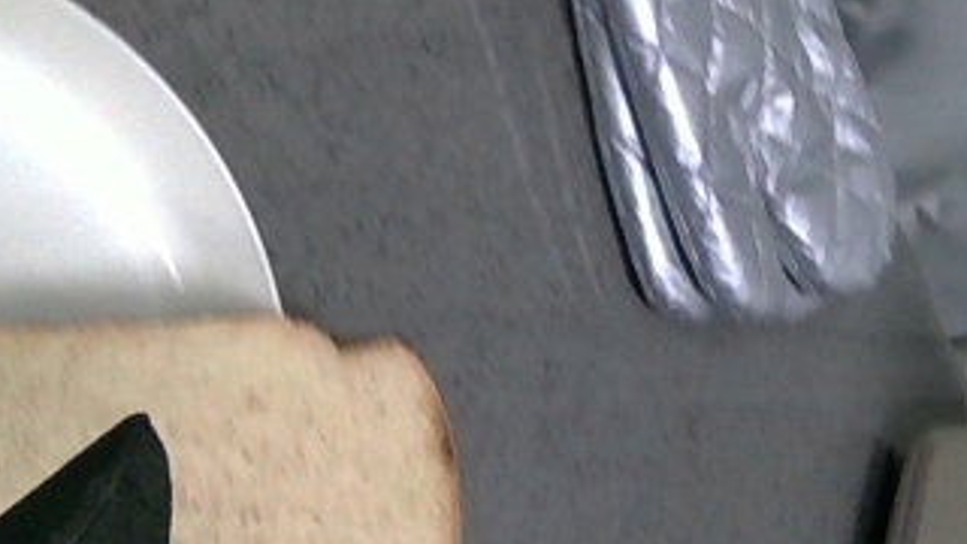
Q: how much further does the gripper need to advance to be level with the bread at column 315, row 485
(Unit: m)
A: About 0.122 meters
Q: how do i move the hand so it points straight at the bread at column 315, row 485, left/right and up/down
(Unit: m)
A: Left 0.061 meters, then down 0.114 meters
